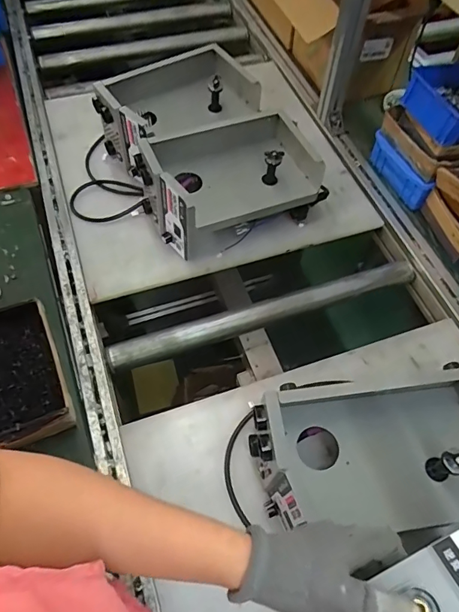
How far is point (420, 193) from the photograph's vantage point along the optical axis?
0.85m

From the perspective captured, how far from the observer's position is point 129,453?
0.64 meters

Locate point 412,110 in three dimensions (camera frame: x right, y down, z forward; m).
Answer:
(0.348, -0.372, 0.847)

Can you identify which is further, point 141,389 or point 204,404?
point 141,389

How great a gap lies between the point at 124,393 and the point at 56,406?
0.86 meters

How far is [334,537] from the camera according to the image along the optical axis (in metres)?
0.33

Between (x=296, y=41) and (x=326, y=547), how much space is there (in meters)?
1.26

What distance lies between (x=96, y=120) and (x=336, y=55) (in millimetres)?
511

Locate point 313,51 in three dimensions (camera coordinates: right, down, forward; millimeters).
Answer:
(221, -675, 1179)

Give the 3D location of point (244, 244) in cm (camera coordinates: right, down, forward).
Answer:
(2.8, -11.6, 83.6)

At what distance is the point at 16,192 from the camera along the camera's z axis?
2.824ft

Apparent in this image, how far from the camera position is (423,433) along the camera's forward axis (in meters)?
0.58

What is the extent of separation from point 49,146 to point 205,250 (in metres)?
0.44

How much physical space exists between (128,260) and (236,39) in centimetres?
82.9

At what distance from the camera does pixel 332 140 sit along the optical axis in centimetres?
101.1

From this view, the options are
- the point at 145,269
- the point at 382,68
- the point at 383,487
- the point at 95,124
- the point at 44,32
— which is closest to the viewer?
the point at 383,487

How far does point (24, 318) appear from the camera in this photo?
26.29 inches

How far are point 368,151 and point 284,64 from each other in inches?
13.83

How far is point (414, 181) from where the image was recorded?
0.86m

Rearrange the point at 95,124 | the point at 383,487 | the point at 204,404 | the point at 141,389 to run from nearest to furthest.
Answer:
1. the point at 383,487
2. the point at 204,404
3. the point at 95,124
4. the point at 141,389

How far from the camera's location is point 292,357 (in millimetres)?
866

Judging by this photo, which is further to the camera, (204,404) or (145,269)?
(145,269)
